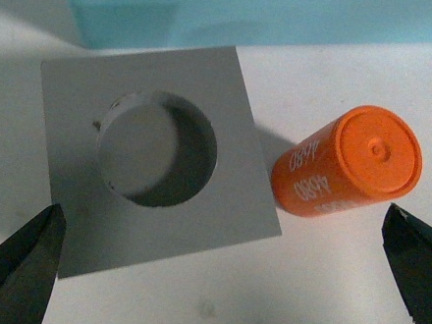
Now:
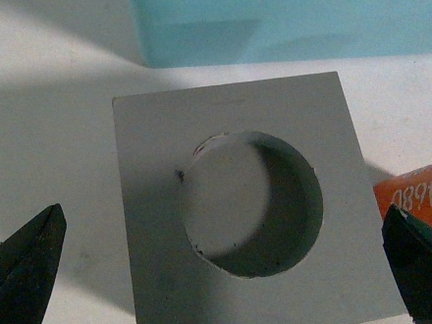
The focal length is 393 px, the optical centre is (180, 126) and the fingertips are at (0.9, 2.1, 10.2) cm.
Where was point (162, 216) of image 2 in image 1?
[80, 158]
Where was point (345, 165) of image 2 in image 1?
[237, 119]
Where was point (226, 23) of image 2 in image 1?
[148, 6]
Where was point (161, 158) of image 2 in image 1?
[80, 111]
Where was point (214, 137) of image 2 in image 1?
[128, 96]
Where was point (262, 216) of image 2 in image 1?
[170, 164]
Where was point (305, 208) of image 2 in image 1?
[206, 158]
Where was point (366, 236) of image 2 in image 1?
[251, 175]
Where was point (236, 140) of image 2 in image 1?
[149, 102]
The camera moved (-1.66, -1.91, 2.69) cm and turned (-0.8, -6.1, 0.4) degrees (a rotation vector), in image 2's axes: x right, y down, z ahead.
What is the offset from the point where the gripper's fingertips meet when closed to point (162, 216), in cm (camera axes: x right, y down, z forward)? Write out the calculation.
In image 1: (80, 158)
Lens distortion: small
Without the rotation = (80, 158) rotated by (0.8, 6.1, -0.4) degrees = (124, 152)
Disparity in y = 152 - 216 = -64 px
Pixels from centre = 152 - 126 = 26 px
Depth = (focal length * move down - pixels from centre * move ahead) / disparity = (393 * (-1.91) - 26 * 2.69) / (-64) = (-750.63 - 69.94) / (-64) = -820.57 / (-64) = 12.8 cm
Right of the camera = (x - centre x) * depth / focal length = (162 - 180) * 12.8 / 393 = -0.6 cm
Down from the camera = (y - centre y) * depth / focal length = (216 - 126) * 12.8 / 393 = 2.9 cm
Offset = (right, down, depth) - fingertips = (-0.6, 2.9, 12.8) - (0.9, 2.1, 10.2) = (-1.5, 0.8, 2.6) cm
Between the fingers? no
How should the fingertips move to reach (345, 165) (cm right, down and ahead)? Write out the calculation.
In image 1: (237, 119)
Lens distortion: small
Without the rotation = (237, 119) rotated by (0.8, 6.1, -0.4) degrees = (281, 113)
Disparity in x = 281 - 345 = -64 px
Pixels from centre = 281 - 180 = 101 px
Depth = (focal length * move right - pixels from centre * move ahead) / disparity = (393 * (-1.66) - 101 * 2.69) / (-64) = (-652.38 - 271.69) / (-64) = -924.07 / (-64) = 14.4 cm
Right of the camera = (x - centre x) * depth / focal length = (345 - 180) * 14.4 / 393 = 6.0 cm
Down from the camera = (y - centre y) * depth / focal length = (165 - 126) * 14.4 / 393 = 1.4 cm
Offset = (right, down, depth) - fingertips = (6.0, 1.4, 14.4) - (0.9, 2.1, 10.2) = (5.1, -0.7, 4.2) cm
Between the fingers? no
